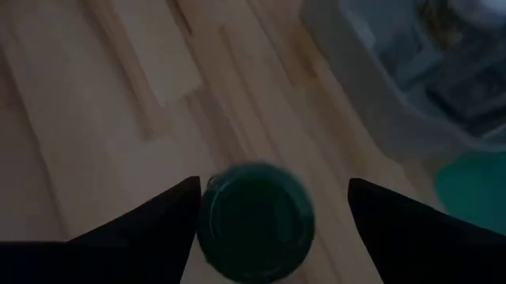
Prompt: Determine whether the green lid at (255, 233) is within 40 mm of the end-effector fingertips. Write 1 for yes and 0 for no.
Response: 1

